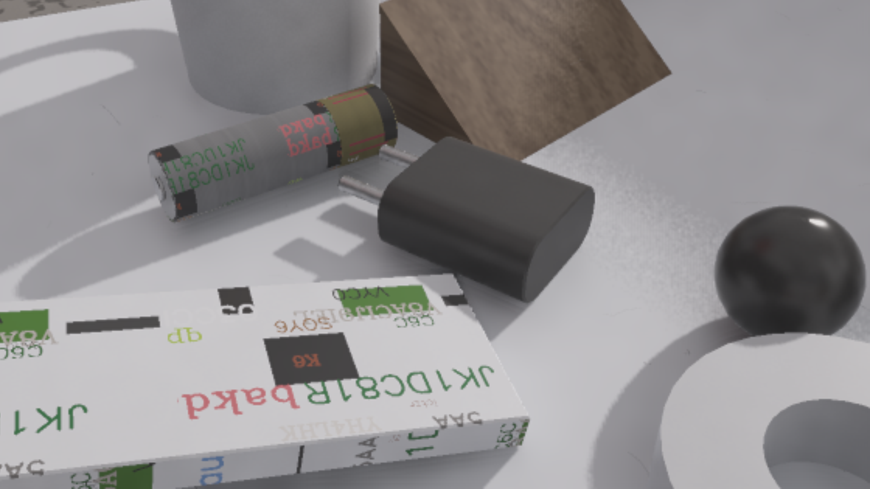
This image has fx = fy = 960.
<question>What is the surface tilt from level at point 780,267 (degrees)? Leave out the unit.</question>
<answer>49</answer>
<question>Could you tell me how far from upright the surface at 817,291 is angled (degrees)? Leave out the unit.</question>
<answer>28</answer>
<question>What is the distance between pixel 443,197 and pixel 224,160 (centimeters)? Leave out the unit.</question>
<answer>6</answer>
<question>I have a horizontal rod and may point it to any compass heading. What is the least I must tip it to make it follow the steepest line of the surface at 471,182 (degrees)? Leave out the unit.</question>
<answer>0</answer>
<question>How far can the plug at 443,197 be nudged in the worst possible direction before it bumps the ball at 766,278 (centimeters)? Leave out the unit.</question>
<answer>3</answer>
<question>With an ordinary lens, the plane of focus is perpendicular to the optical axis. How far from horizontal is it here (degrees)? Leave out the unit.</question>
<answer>51</answer>
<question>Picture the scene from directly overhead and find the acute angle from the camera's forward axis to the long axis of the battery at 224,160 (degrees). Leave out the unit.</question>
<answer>56</answer>
